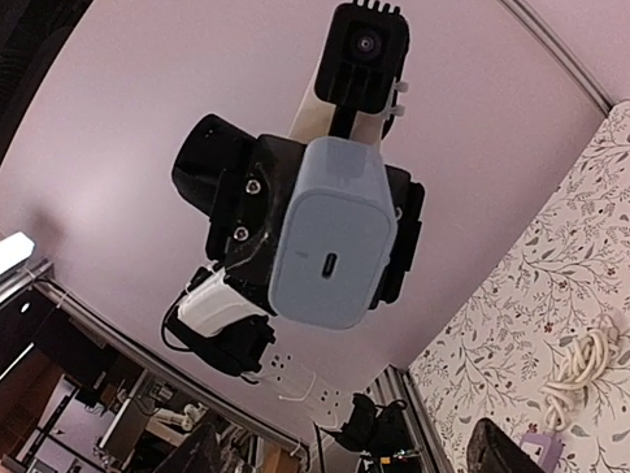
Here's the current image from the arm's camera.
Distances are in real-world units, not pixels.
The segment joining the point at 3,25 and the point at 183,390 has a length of two hundred forty-two centimetres.
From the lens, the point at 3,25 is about one hundred ninety-five centimetres away.
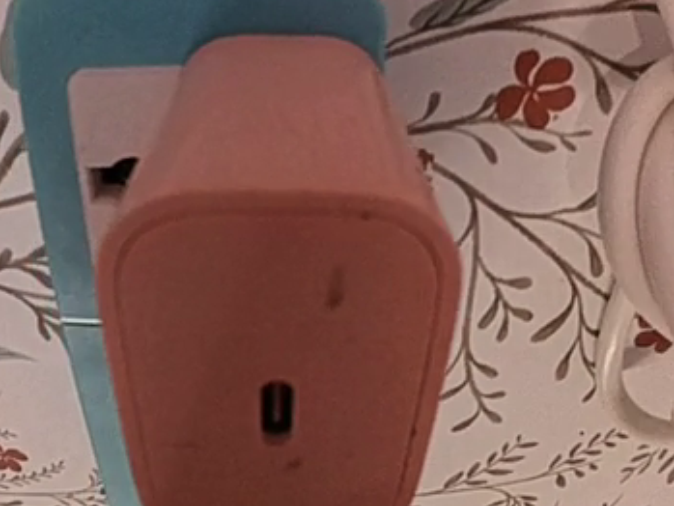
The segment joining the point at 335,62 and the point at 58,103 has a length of four centimetres.
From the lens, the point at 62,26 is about seven centimetres away.
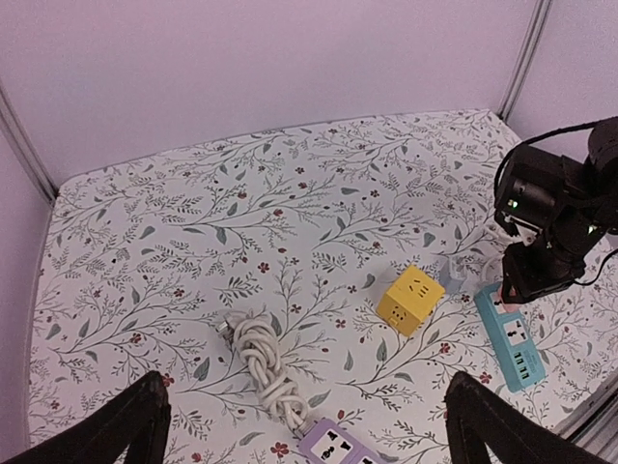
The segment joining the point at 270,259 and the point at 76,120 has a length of forty-six centimetres.
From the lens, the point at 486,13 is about fifty-six centimetres away.
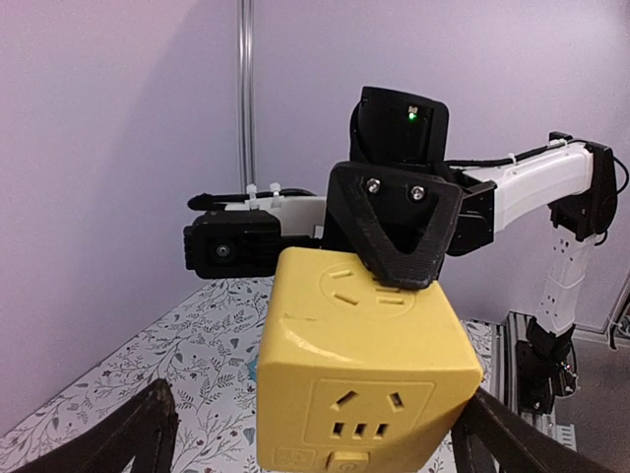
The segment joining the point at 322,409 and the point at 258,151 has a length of eighty-five centimetres.
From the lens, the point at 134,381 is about fifty-two centimetres away.
